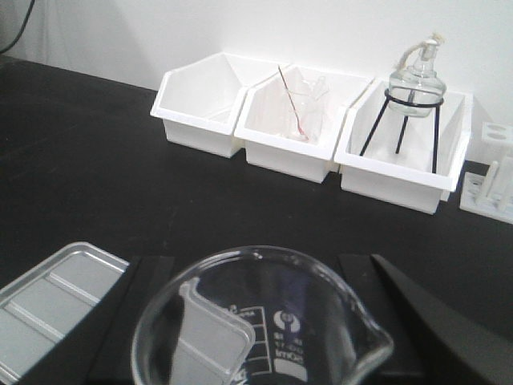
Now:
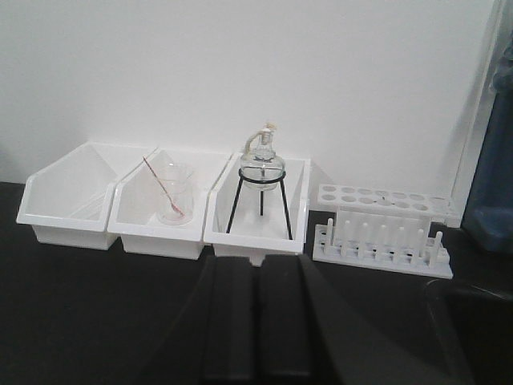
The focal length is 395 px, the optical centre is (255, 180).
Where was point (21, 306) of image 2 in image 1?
[147, 191]
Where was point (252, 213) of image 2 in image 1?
[385, 150]
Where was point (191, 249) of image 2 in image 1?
[317, 170]
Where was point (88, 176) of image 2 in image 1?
[218, 86]
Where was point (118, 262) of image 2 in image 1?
[240, 170]
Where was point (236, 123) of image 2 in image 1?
[387, 41]
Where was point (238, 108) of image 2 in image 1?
[394, 22]
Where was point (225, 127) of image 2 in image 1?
[373, 44]
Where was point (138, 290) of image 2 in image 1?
[257, 199]
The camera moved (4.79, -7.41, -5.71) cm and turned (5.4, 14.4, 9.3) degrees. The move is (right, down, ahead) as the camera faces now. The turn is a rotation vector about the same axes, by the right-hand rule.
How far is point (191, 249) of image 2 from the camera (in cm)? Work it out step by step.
Match in image 1: (317, 170)
Lens distortion: small
Without the rotation = (317, 170) rotated by (-5.4, -14.4, -9.3) degrees = (218, 205)
Disparity in y = 205 - 249 = -44 px
Pixels from centre = 205 - 180 = 25 px
Depth = (focal length * move down - pixels from centre * move ahead) / disparity = (395 * (-7.41) - 25 * (-5.71)) / (-44) = (-2926.95 - (-142.75)) / (-44) = -2784.2 / (-44) = 63.3 cm
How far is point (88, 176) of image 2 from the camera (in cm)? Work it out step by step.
Match in image 1: (218, 86)
Lens distortion: small
Without the rotation = (218, 86) rotated by (-5.4, -14.4, -9.3) degrees = (102, 136)
Disparity in y = 136 - 176 = -40 px
Pixels from centre = 136 - 180 = -44 px
Depth = (focal length * move down - pixels from centre * move ahead) / disparity = (395 * (-7.41) - (-44) * (-5.71)) / (-40) = (-2926.95 - 251.24) / (-40) = -3178.19 / (-40) = 79.5 cm
